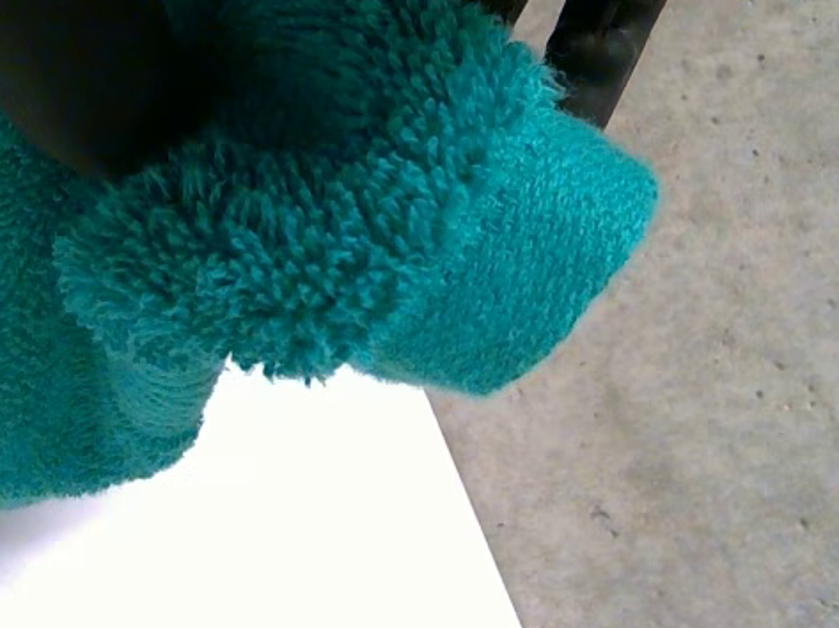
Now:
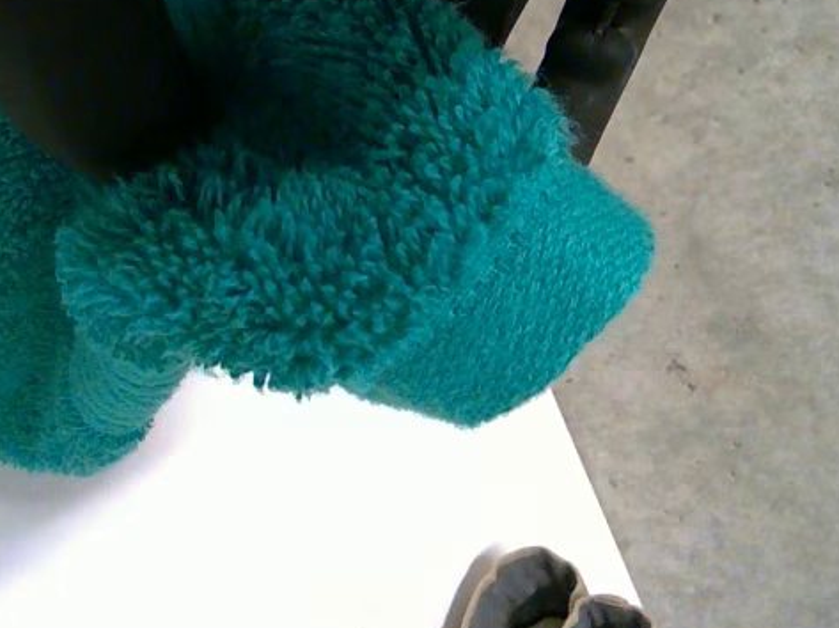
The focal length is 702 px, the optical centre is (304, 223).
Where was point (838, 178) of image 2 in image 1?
[732, 337]
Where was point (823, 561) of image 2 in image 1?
out of view
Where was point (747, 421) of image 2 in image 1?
[668, 569]
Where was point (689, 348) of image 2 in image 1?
[610, 495]
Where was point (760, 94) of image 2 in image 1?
[662, 258]
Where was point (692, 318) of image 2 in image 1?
[613, 465]
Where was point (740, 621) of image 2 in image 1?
out of view
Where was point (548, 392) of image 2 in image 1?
[481, 538]
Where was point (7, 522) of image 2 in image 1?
out of view
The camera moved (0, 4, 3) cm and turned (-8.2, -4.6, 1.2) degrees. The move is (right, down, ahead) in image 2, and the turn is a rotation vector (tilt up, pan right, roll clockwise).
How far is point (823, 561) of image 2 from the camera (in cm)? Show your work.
In image 1: out of view, so can't triangulate
Depth by eye ≈ 53.7 cm
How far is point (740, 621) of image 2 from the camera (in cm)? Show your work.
In image 1: out of view, so can't triangulate
Depth by eye ≈ 57.2 cm
